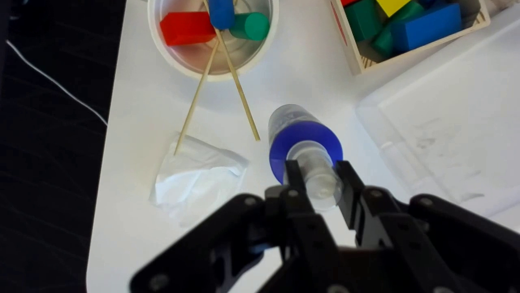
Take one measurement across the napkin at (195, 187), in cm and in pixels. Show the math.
True size ≈ 13.2 cm
Opposite edges: (180, 226), (212, 145)
Size in the image = √((212 − 180)² + (226 − 145)²) = 87 px
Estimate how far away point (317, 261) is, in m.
0.081
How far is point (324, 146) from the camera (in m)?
0.208
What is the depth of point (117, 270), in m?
0.478
